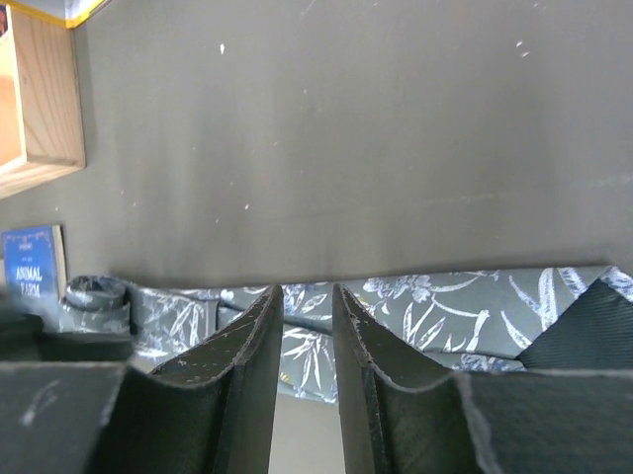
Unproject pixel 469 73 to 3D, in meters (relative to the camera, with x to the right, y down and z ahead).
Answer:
(0.068, -0.074, 0.171)

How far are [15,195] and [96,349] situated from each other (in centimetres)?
36.0

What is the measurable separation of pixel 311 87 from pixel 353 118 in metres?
0.04

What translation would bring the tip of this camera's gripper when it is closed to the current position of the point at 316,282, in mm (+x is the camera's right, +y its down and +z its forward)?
(3, 4, 72)

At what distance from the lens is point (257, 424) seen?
8.3 cm

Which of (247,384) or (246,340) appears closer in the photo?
(247,384)

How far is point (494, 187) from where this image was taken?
0.17 meters

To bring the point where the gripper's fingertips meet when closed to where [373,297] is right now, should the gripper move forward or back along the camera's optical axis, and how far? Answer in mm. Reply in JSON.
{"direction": "forward", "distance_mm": 50}

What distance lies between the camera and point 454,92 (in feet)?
0.57

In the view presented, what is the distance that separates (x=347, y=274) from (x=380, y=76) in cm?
10.4

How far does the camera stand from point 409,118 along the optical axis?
0.19 metres

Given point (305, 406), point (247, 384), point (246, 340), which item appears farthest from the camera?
point (305, 406)

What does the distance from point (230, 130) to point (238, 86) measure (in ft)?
0.09

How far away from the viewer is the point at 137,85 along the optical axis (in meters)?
0.31

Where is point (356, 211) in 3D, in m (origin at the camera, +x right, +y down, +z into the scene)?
(0.021, -0.015, 0.206)

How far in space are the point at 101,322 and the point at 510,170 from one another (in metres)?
0.29

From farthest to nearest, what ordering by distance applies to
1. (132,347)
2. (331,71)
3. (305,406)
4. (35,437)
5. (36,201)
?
(36,201)
(132,347)
(305,406)
(331,71)
(35,437)

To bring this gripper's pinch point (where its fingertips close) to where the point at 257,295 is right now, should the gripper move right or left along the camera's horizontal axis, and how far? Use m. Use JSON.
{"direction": "left", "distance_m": 0.033}

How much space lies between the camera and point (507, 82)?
163mm

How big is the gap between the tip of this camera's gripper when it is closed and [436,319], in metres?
0.07

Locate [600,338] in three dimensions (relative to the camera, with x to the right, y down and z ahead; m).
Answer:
(0.110, 0.038, 0.148)

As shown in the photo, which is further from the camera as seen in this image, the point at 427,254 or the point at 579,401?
the point at 427,254

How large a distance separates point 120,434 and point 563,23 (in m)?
0.19

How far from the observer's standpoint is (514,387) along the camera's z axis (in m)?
0.03

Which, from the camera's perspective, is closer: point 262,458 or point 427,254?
point 262,458

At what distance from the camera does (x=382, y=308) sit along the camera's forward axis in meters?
0.20

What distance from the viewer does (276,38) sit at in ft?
0.76
